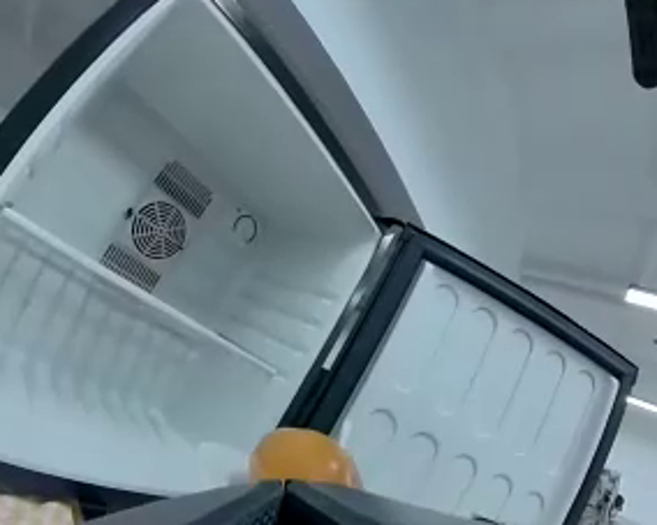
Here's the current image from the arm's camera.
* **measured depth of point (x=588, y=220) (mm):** 3196
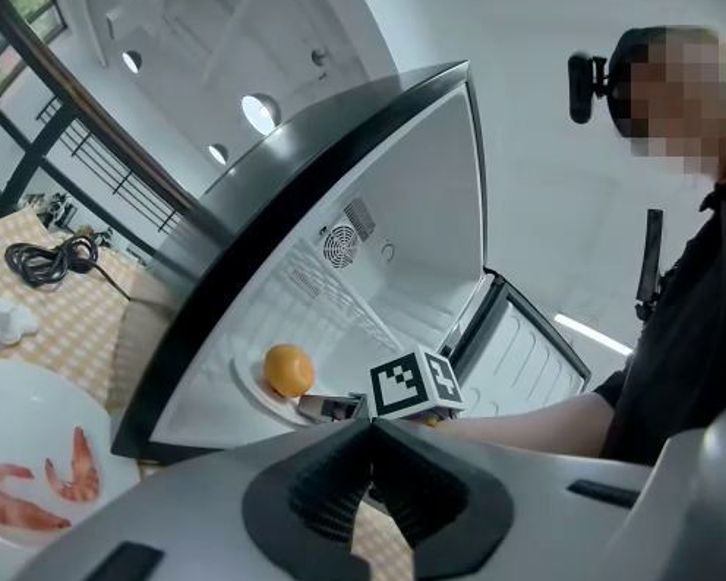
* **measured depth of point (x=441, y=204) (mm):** 355
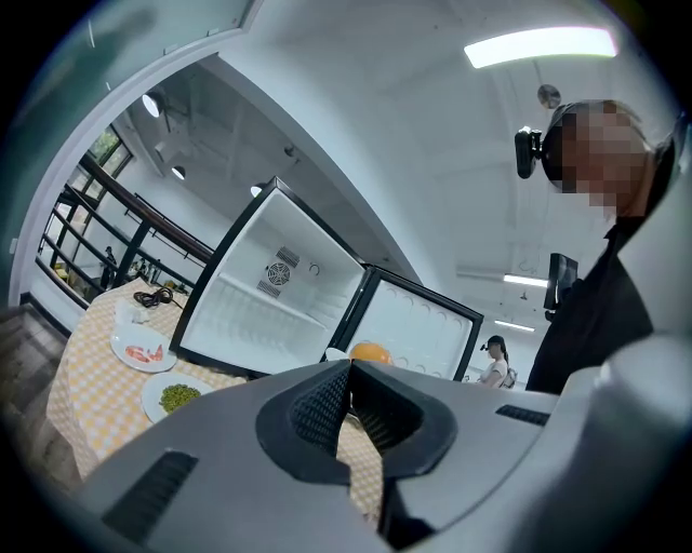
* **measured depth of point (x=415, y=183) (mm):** 2120
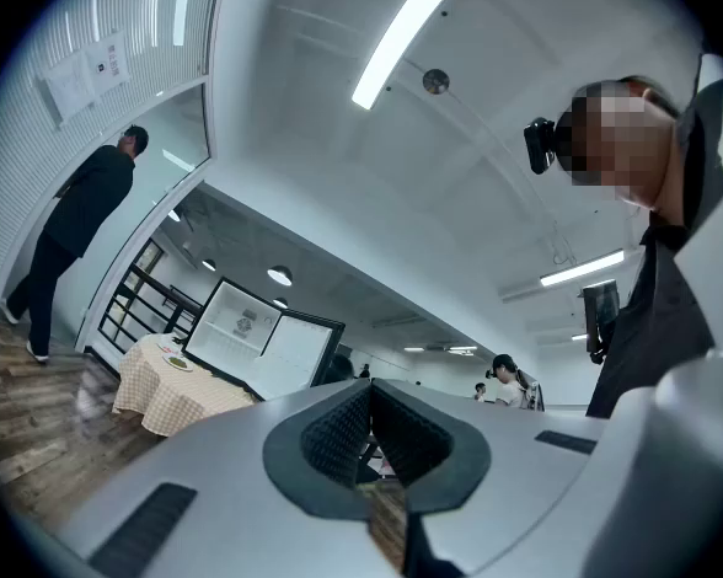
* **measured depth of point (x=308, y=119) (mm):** 2030
